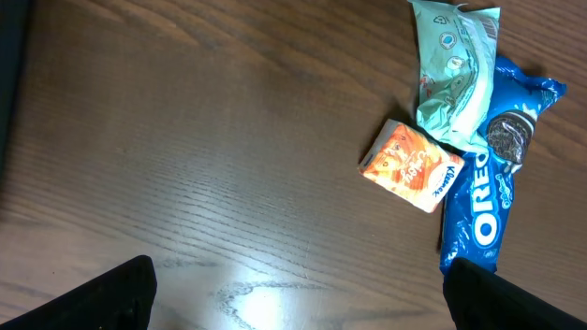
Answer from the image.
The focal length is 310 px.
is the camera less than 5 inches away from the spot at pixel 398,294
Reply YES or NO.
NO

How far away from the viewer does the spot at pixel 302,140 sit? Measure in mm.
268

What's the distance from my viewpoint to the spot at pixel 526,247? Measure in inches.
11.7

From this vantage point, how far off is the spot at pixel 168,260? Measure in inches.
11.0

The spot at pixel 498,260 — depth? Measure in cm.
29.8

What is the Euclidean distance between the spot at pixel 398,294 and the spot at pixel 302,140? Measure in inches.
7.1

